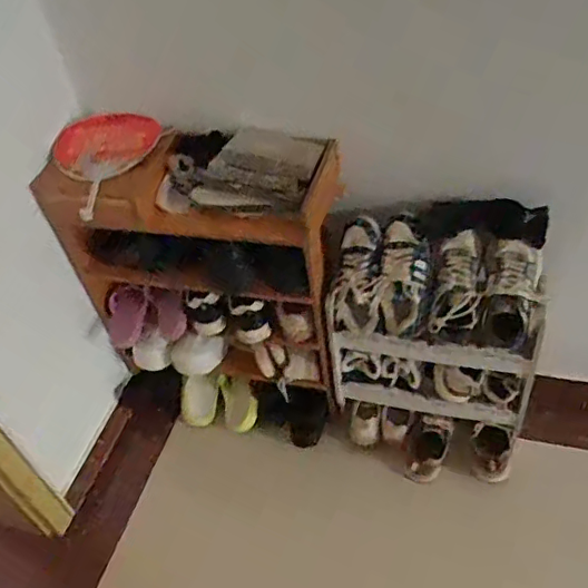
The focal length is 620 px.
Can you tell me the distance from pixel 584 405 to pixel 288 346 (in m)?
0.70

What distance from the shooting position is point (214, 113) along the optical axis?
122.1cm

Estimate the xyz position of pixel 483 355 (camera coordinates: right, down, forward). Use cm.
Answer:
(37.6, 12.2, 123.4)

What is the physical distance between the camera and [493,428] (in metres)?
1.39

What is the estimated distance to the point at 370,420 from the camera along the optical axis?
1510 mm

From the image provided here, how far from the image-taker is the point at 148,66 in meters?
1.23

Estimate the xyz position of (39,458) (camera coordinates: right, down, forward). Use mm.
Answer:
(-628, 405, 1536)

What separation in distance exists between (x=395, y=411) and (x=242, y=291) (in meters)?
0.47

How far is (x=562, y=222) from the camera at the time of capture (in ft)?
3.79

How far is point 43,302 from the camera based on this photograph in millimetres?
1446

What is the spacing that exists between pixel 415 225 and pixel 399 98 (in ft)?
0.90

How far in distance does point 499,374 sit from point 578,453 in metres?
0.33

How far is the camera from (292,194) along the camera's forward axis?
117.9cm

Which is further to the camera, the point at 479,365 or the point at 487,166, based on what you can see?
the point at 479,365

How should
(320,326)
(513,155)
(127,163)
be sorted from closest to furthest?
(513,155)
(127,163)
(320,326)

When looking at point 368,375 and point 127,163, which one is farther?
point 368,375

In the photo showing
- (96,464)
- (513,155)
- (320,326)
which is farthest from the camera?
(96,464)

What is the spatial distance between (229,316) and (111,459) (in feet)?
1.79

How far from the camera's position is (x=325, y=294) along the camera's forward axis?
1286 millimetres

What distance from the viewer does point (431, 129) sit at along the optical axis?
1084mm

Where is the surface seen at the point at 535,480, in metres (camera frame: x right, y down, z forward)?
(0.542, 0.419, 1.400)

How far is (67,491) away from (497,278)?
45.64 inches

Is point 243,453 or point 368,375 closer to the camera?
point 368,375
